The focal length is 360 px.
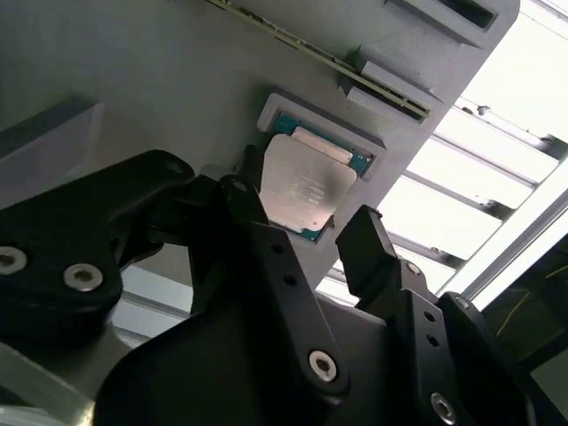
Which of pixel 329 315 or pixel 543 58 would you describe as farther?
pixel 543 58

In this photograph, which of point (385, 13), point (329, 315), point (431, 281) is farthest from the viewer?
point (431, 281)

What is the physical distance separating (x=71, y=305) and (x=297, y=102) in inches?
4.72

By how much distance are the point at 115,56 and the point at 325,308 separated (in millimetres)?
140

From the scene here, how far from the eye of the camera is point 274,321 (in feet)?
0.222

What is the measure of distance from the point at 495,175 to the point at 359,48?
0.324ft

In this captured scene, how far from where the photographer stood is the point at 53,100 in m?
0.164

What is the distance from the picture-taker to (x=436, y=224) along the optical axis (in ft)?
0.650

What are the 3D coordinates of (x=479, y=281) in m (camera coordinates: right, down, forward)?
(0.122, 0.043, 0.220)

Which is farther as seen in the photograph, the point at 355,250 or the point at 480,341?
the point at 355,250

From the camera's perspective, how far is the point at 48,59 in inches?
6.07

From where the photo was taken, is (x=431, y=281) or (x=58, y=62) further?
(x=431, y=281)

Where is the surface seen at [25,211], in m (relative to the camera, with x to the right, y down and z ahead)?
(-0.050, 0.000, 0.068)

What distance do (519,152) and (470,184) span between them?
0.027 metres

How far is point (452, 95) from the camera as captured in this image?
0.154 m

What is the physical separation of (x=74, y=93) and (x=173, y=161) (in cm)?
9.2

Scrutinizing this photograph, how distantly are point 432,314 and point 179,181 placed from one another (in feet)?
0.257

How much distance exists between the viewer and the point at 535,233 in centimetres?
19.9

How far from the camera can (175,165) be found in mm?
106

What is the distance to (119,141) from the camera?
0.173 meters

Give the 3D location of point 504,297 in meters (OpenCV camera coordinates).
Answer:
(0.827, 0.319, 1.320)

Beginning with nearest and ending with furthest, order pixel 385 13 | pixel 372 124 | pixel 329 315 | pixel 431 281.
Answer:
pixel 329 315 < pixel 385 13 < pixel 372 124 < pixel 431 281

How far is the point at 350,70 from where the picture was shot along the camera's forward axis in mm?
129
